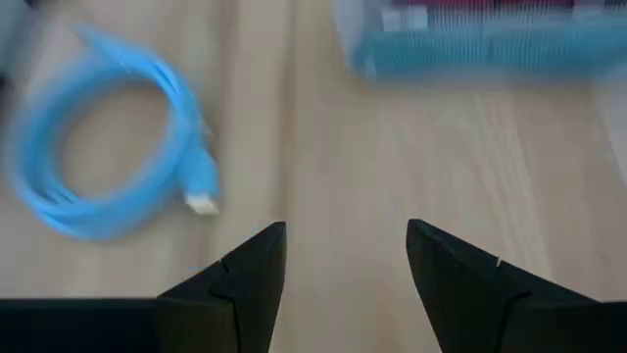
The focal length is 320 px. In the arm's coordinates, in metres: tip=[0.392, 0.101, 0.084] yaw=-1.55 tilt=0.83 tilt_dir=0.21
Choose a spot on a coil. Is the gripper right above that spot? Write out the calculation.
Coil: pixel (108, 168)
Where the gripper would land: (361, 272)
Gap right in the image ~ -0.173 m
Gap up in the image ~ 0.074 m
Image right, in the arm's axes = (cos(yaw), sin(yaw)) = (cos(-1.55), sin(-1.55)) = (0.021, -1.000)
Image up, in the arm's axes = (-sin(yaw), cos(yaw)) = (1.000, 0.021)
Move = gap right * image right + gap up * image up = -0.173 * (0.021, -1.000) + 0.074 * (1.000, 0.021) = (0.070, 0.175) m
Goal = tip + move = (0.392, 0.101) + (0.070, 0.175) = (0.462, 0.276) m
Distance to move = sqrt(0.070**2 + 0.175**2) = 0.188 m
Lined up (within 0.02 m)? 0.188 >= 0.02, so no
